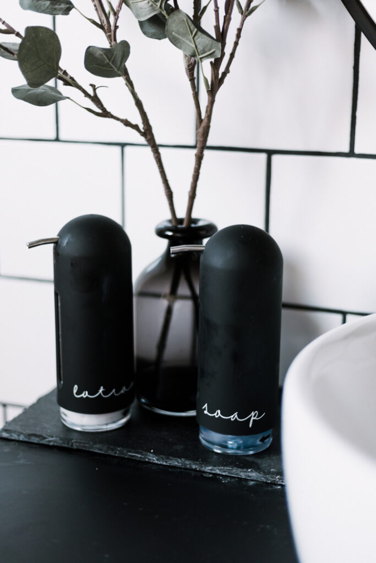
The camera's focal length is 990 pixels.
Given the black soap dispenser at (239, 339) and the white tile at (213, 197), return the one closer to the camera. The black soap dispenser.
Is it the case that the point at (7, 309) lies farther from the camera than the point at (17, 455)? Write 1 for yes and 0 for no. 1
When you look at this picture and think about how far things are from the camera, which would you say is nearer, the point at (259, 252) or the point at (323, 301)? The point at (259, 252).
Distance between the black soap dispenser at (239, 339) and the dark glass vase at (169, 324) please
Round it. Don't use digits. Twelve centimetres.
